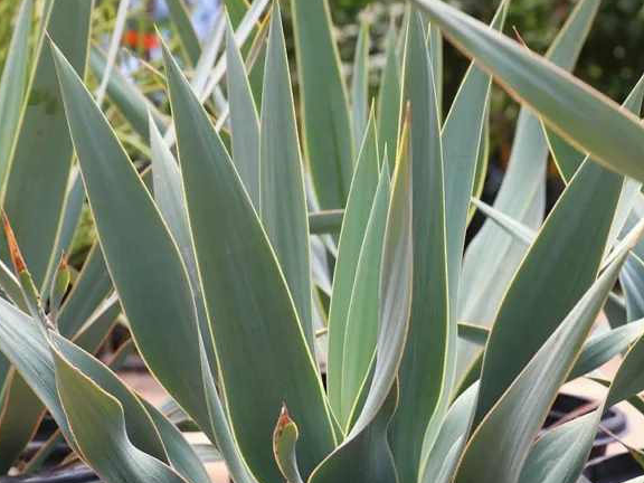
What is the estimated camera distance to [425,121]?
21.0 inches

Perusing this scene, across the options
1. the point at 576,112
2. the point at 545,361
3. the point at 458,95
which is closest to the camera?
the point at 576,112

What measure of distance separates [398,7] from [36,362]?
2.95 meters

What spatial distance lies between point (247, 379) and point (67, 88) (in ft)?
0.52

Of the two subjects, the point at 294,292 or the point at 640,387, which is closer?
the point at 640,387

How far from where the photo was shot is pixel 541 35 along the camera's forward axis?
3584mm

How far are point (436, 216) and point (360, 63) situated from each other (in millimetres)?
549

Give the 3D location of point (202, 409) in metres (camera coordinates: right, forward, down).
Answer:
(-0.05, 0.58, 0.08)

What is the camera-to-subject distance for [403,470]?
60 cm

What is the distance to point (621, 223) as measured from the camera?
0.63 meters

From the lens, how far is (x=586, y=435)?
1.87 ft

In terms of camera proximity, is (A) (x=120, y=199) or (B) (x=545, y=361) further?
(A) (x=120, y=199)

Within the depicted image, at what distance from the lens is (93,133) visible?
579 millimetres

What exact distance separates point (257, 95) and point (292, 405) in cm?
44

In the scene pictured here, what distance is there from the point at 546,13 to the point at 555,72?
11.1 feet

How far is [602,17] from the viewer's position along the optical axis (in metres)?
3.48

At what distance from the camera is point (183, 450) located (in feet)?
2.03

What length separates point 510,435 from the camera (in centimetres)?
51

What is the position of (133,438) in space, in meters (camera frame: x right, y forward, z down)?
(-0.09, 0.60, 0.09)

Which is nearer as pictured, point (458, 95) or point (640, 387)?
point (640, 387)

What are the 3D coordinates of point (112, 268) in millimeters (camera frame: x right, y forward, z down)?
(-95, 578, 12)

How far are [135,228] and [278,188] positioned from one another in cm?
11

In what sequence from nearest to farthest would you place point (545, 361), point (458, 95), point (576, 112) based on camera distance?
point (576, 112), point (545, 361), point (458, 95)
